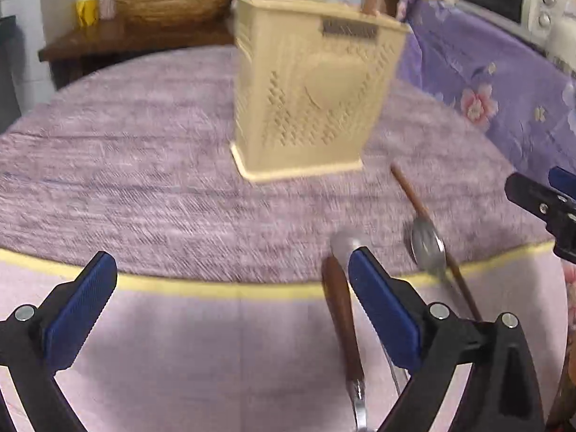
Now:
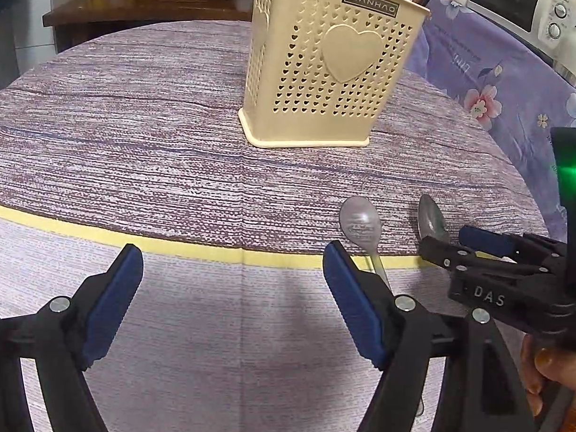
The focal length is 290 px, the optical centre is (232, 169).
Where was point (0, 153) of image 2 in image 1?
[5, 199]
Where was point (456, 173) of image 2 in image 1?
[452, 184]
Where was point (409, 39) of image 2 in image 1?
[392, 58]
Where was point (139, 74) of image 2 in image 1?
[134, 113]
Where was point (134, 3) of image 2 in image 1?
[126, 34]
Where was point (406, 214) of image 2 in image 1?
[400, 234]
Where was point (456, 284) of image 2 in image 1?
moved
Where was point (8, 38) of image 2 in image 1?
[5, 75]
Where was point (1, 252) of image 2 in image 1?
[14, 296]
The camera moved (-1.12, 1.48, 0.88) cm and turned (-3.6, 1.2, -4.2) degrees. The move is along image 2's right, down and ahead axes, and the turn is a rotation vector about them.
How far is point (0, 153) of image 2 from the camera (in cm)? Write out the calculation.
Match in image 1: (5, 199)
Lens distortion: too large to triangulate
Depth ≈ 20.9 cm
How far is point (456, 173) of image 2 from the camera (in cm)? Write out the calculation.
Match in image 1: (452, 184)
Lens distortion: too large to triangulate
Depth ≈ 27.2 cm
